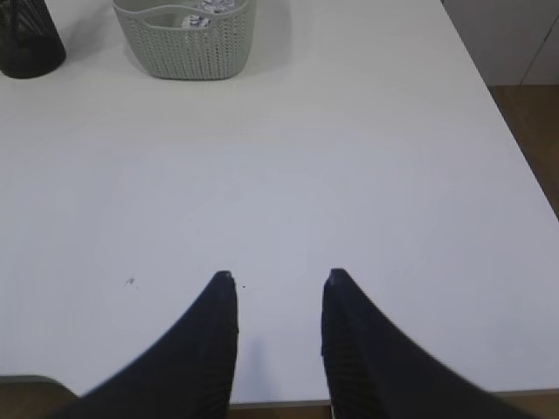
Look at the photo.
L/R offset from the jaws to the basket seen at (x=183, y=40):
9.3 cm left
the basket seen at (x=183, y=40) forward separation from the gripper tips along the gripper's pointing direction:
39.2 cm
